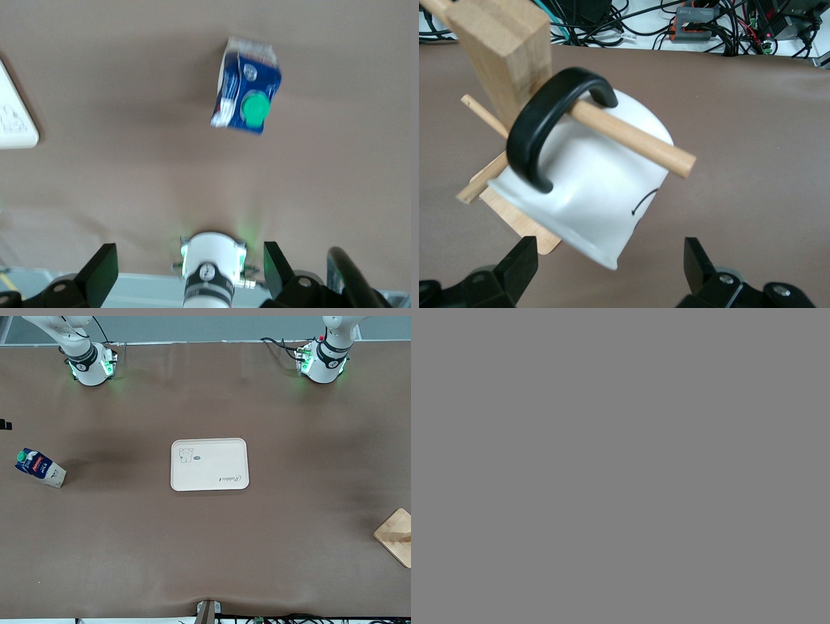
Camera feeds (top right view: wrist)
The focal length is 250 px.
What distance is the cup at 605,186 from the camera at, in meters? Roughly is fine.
0.13 meters
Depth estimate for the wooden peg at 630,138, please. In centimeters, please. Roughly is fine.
10 centimeters
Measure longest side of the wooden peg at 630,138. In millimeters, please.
56 millimeters
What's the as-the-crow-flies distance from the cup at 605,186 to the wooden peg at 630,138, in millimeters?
38 millimeters
